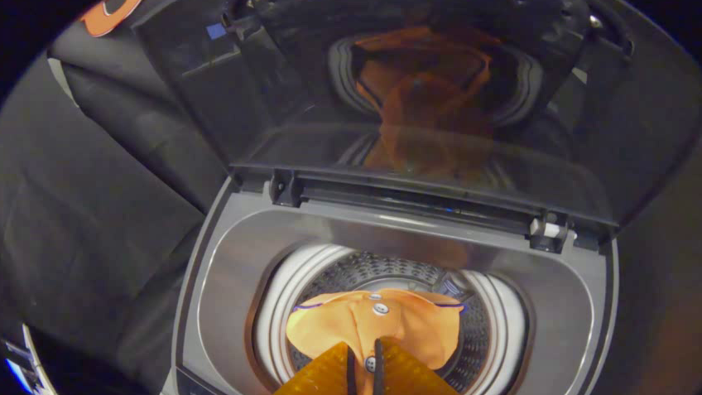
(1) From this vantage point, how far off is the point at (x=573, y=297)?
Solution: The depth at the point at (x=573, y=297) is 13.8 cm.
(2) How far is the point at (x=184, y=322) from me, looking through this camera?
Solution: Along the camera's viewing axis, the point at (x=184, y=322) is 17.7 cm out.
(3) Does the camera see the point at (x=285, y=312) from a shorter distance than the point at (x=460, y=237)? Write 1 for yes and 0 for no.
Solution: 0
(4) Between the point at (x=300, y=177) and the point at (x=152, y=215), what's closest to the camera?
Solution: In the depth comparison of the point at (x=300, y=177) and the point at (x=152, y=215), the closer one is the point at (x=300, y=177).
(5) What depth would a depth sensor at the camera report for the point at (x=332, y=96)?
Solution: The z-distance from the camera to the point at (x=332, y=96) is 15.4 cm.
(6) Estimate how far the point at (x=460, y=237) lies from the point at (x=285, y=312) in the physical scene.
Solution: Measured in 3D, the distance from the point at (x=285, y=312) to the point at (x=460, y=237) is 19.5 cm.
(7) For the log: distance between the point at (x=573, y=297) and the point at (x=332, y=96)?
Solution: The estimated distance from the point at (x=332, y=96) to the point at (x=573, y=297) is 24.1 cm.
